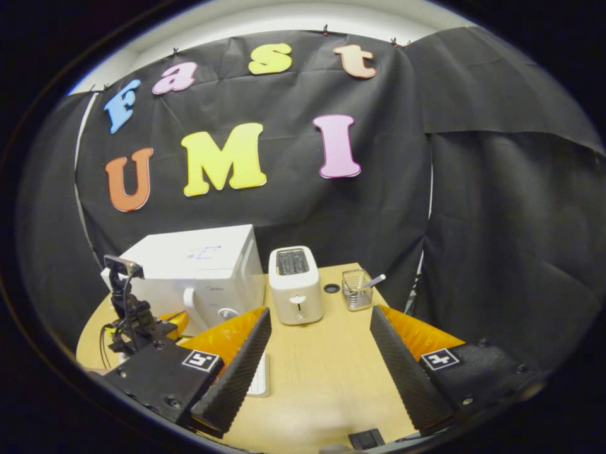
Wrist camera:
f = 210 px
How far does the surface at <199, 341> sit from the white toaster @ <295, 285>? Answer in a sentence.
The distance separating the white toaster @ <295, 285> and the surface at <199, 341> is roughly 14.7 inches.
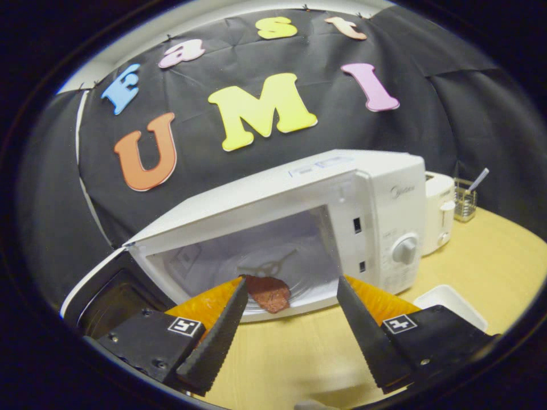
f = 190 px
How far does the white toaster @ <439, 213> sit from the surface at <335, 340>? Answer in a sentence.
The distance separating the surface at <335, 340> and the white toaster @ <439, 213> is roughly 12.1 inches.
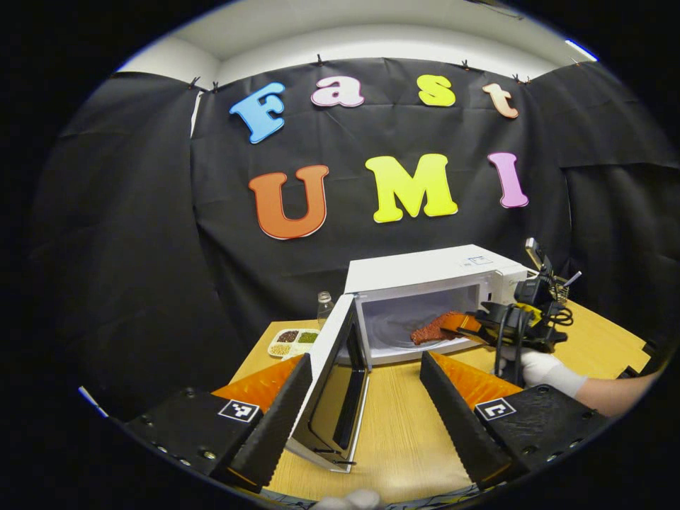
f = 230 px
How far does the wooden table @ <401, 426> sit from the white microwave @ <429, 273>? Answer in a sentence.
The distance separating the white microwave @ <429, 273> and the wooden table @ <401, 426> is roughly 13.8 inches.
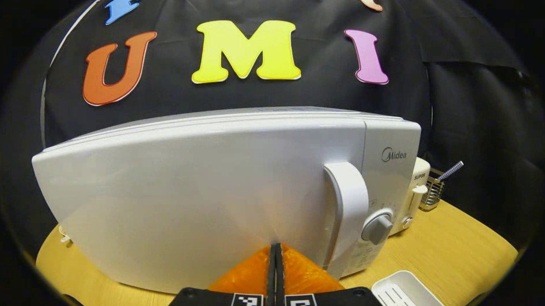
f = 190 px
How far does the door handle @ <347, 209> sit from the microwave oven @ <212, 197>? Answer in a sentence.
The distance separating the microwave oven @ <212, 197> and the door handle @ <347, 209> is roughly 3.2 inches.
